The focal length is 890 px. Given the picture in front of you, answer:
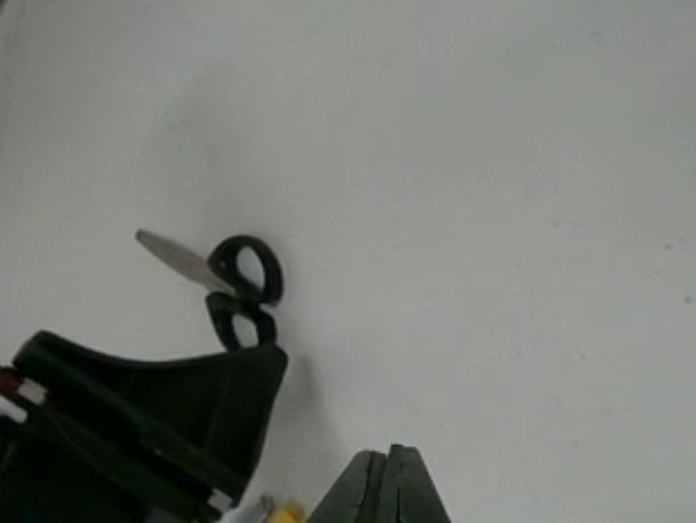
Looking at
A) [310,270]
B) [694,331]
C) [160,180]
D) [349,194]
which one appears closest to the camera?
[694,331]

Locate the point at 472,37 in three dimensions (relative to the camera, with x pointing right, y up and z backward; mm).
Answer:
(46, 81, -328)

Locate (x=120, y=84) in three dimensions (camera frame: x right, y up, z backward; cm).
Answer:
(-13.6, 10.6, -56.1)

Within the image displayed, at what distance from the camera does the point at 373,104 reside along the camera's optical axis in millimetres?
375

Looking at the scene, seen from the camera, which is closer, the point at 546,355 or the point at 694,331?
the point at 694,331

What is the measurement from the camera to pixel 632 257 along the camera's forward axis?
27.9 centimetres

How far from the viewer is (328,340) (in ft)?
1.347

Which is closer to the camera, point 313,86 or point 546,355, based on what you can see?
point 546,355

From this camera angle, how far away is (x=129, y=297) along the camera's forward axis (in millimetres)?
576

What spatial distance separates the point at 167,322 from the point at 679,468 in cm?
34.3

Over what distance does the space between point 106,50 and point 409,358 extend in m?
0.316

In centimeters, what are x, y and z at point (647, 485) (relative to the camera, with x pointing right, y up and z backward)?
(9.8, -7.3, -27.8)

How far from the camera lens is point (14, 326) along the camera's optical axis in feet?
2.479

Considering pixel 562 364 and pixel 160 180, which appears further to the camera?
pixel 160 180

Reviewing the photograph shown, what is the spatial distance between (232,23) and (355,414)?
20.2 cm

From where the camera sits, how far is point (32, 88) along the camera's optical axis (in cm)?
67.8

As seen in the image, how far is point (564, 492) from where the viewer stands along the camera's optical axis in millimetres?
306

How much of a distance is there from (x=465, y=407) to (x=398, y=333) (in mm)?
46

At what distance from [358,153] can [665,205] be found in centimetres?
15.1

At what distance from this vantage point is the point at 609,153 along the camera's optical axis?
284mm

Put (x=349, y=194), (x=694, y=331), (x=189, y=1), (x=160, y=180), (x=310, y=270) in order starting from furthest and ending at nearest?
(x=160, y=180) > (x=189, y=1) > (x=310, y=270) > (x=349, y=194) > (x=694, y=331)

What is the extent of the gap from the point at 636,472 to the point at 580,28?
146mm

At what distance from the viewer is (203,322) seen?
0.501m
